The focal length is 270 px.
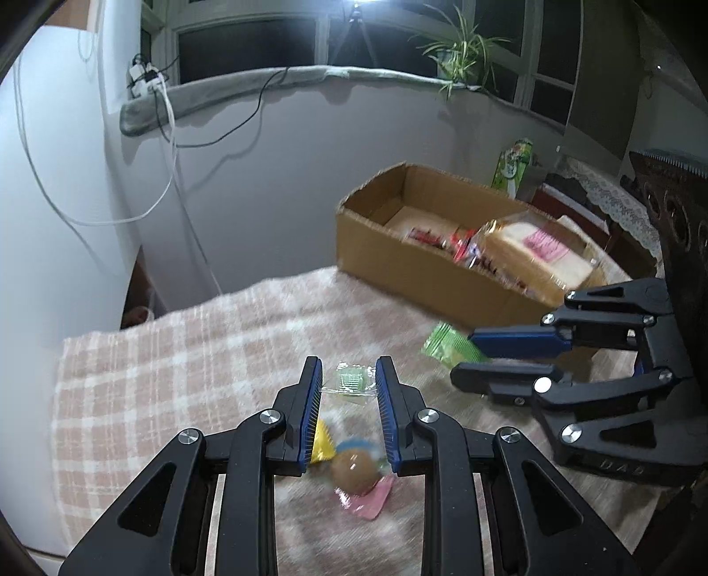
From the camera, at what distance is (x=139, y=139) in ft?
1.135

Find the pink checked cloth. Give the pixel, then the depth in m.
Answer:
[199, 355], 0.179 m

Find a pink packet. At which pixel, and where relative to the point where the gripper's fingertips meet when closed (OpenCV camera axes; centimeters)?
(372, 501), offset (1.3, 8.0, -1.1)

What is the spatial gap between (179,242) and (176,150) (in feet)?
0.716

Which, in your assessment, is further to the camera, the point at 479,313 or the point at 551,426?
the point at 479,313

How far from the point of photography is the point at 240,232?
23.42 inches

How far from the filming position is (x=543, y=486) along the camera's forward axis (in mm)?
45

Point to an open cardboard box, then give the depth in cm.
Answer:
(398, 266), 20.7 cm

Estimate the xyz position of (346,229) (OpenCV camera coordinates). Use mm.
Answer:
(-2, -52, 215)

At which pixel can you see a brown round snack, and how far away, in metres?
[354, 472], 0.122 metres

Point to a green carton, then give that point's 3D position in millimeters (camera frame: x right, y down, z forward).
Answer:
(513, 166), at (560, -434, 728)

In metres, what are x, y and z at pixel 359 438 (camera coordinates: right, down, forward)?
(0.006, 0.087, 0.148)

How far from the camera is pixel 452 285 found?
18.9 centimetres

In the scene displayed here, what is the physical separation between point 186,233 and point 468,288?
1.943 feet

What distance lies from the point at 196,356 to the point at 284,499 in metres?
0.121

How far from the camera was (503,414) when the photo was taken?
0.160m

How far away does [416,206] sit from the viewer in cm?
33.5

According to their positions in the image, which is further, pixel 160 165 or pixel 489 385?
pixel 160 165

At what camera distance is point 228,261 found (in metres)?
0.628

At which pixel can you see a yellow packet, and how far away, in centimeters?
[322, 443], 14.0 centimeters

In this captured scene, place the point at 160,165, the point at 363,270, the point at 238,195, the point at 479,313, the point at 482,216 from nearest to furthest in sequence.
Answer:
the point at 479,313 → the point at 363,270 → the point at 482,216 → the point at 160,165 → the point at 238,195

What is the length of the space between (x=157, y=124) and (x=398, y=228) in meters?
0.486

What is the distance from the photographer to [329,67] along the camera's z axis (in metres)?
0.413
